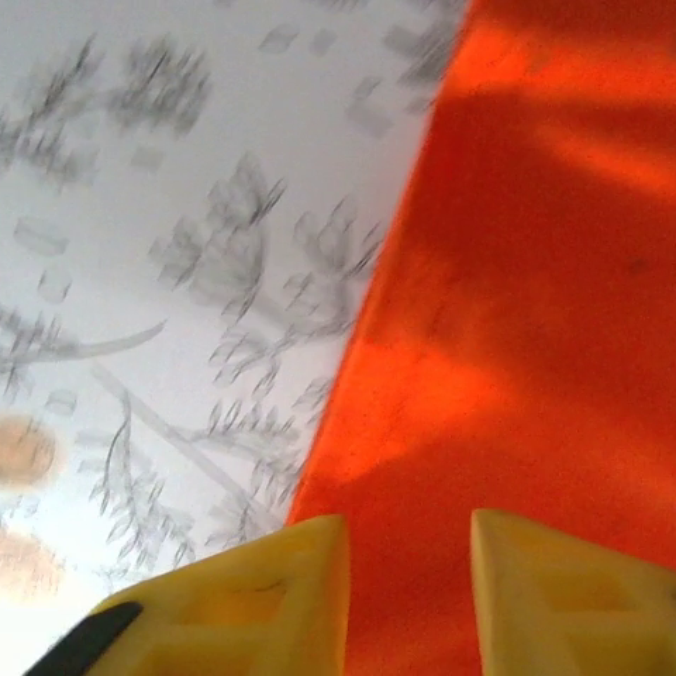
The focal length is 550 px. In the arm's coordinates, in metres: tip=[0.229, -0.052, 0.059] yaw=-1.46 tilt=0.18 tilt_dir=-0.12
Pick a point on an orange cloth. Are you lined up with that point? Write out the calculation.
Orange cloth: at (597, 351)
Where the gripper would land: (401, 424)
Offset right in the image ~ 0.047 m
Offset up in the image ~ 0.019 m
Image right, in the arm's axes = (cos(yaw), sin(yaw)) = (cos(-1.46), sin(-1.46)) = (0.111, -0.994)
Image up, in the arm's axes = (-sin(yaw), cos(yaw)) = (0.994, 0.111)
Move = offset right * image right + offset up * image up = 0.047 * (0.111, -0.994) + 0.019 * (0.994, 0.111) = (0.024, -0.045) m
Goal = tip + move = (0.229, -0.052) + (0.024, -0.045) = (0.253, -0.097) m
Length of the move = sqrt(0.024**2 + (-0.045)**2) = 0.051 m
Lined up (within 0.02 m)? 0.051 >= 0.02, so no
